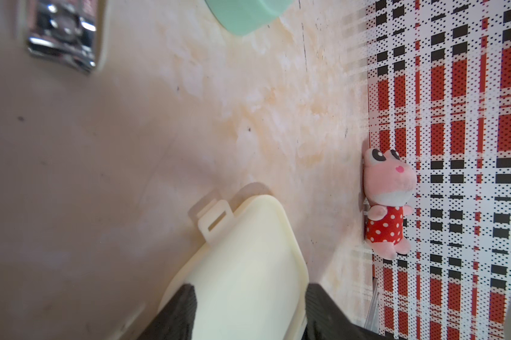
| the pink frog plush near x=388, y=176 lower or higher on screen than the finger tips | Higher |
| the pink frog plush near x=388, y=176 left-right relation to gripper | Right |
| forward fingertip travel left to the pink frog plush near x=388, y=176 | 27.9 cm |
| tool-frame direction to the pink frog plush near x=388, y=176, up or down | Down |
